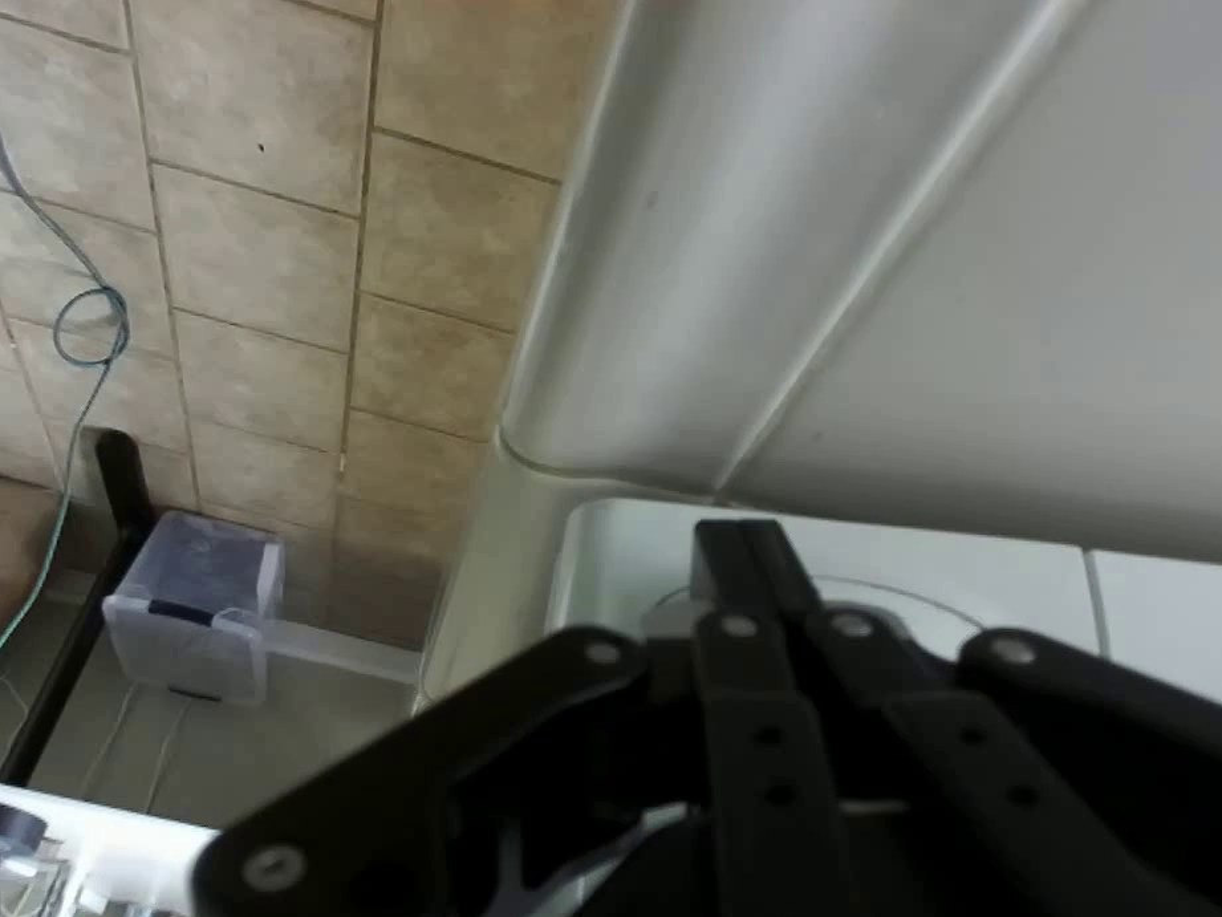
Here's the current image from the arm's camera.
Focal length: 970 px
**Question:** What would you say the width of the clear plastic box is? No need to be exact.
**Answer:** 33 cm

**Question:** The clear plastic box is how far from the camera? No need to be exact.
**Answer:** 206 cm

